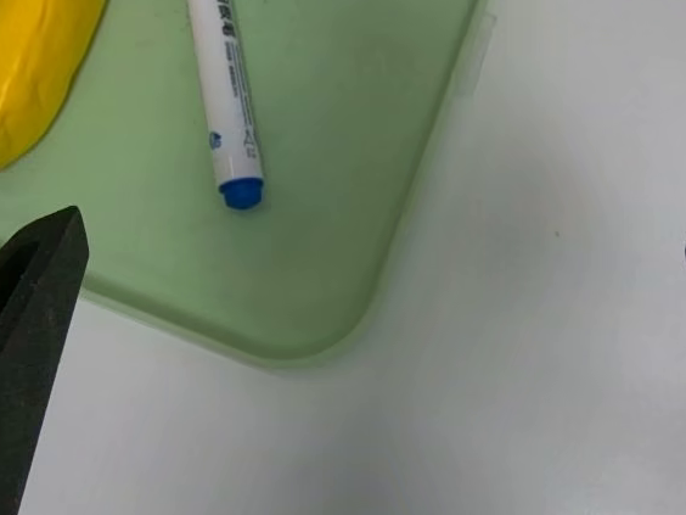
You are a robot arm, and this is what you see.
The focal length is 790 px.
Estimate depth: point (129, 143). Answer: 0.295 m
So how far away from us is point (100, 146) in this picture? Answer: 0.296 m
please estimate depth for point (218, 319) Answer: 0.279 m
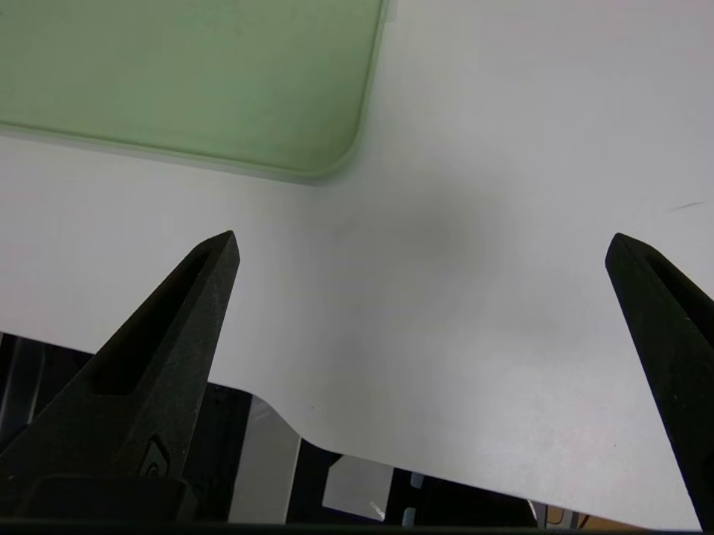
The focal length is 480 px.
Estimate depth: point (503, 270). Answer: 0.290 m
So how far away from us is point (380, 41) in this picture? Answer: 0.312 m
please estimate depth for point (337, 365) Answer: 0.307 m
